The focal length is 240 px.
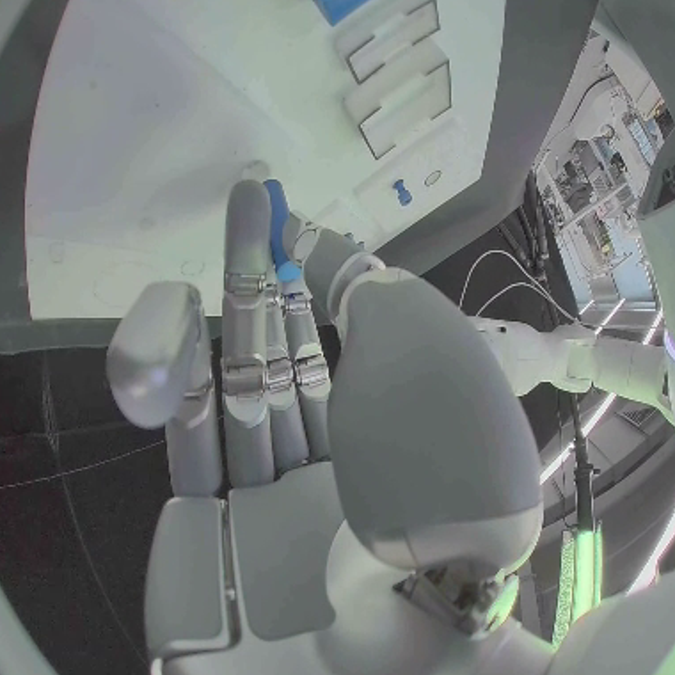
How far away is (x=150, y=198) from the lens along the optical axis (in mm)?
116

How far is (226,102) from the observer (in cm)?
9.4

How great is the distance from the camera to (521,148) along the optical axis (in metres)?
0.252

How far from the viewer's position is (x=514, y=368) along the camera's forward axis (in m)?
0.320

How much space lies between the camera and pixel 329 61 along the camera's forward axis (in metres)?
0.096

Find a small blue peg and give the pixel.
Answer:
(276, 230)

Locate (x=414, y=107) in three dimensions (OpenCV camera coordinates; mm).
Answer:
(50, -121, 123)

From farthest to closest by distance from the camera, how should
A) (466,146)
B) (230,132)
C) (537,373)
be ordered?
(537,373) → (466,146) → (230,132)

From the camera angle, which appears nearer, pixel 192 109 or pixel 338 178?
pixel 192 109

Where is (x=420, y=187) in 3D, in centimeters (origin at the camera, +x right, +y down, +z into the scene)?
(9.6, -14.0, 24.7)

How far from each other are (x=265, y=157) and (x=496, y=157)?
316 mm

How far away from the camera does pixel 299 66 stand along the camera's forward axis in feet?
0.306

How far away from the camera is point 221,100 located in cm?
9.2

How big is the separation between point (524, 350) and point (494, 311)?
402mm

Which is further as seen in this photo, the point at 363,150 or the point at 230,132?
the point at 363,150

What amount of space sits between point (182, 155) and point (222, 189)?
0.039 m

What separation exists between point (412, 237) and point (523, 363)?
0.857ft

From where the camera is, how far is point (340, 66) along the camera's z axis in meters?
0.101
